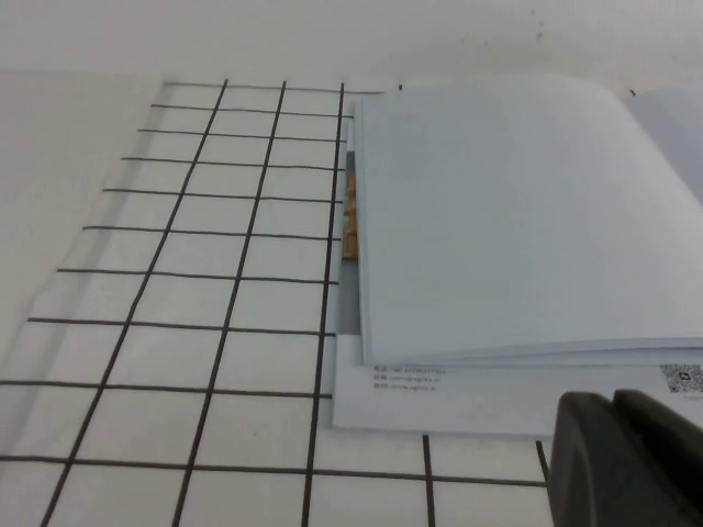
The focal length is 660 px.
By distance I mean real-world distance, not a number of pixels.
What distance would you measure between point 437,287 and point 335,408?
9.4 cm

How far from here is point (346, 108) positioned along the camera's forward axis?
0.56m

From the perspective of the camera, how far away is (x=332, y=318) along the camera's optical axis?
1.186 feet

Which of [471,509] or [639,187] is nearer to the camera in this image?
[471,509]

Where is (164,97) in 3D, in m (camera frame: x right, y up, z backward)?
(-0.156, 0.150, -0.570)

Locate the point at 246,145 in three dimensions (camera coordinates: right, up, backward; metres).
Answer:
(-0.077, 0.098, -0.509)

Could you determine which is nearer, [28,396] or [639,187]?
[28,396]

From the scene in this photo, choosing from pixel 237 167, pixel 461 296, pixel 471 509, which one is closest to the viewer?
pixel 471 509

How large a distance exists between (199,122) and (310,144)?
0.314ft

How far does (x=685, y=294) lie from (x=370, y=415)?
0.18 m

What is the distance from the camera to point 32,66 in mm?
600

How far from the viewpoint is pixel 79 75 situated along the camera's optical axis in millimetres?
598

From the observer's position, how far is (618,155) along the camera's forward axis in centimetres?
46.3

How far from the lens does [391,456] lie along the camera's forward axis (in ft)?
0.97

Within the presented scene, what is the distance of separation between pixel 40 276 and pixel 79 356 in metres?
0.07

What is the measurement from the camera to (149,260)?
0.40m

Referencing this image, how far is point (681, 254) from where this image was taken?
38.0 cm

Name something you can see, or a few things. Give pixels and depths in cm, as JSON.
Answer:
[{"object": "square code", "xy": [683, 376], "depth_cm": 33.2}, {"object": "thin orange-brown strip", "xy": [348, 220], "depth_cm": 42.6}]
